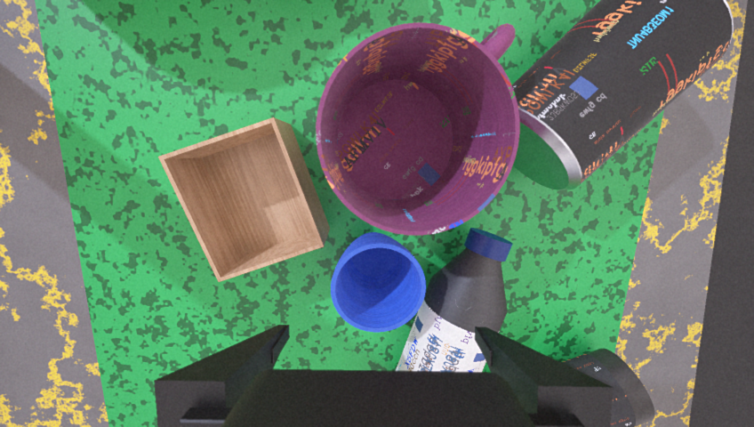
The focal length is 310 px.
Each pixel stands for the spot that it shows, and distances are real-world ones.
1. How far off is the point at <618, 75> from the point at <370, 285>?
0.196 m
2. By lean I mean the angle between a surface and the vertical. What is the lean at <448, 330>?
57°
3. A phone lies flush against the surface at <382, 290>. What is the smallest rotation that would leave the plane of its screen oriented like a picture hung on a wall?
11°
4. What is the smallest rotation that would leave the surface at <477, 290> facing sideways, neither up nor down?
59°
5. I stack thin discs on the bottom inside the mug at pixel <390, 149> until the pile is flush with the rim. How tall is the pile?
0.087 m
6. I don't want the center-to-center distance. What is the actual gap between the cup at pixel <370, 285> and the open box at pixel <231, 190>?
0.013 m
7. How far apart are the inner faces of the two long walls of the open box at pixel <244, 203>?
0.065 m
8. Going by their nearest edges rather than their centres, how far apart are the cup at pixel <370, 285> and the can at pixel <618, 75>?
0.096 m
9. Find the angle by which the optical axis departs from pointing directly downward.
12°
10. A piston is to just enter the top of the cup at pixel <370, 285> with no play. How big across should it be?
0.052 m
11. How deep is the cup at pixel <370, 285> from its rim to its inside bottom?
0.058 m
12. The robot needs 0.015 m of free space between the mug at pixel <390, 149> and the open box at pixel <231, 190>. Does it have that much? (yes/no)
yes
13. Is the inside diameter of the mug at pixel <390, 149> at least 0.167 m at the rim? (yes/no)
no
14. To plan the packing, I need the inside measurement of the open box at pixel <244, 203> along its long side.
0.077 m
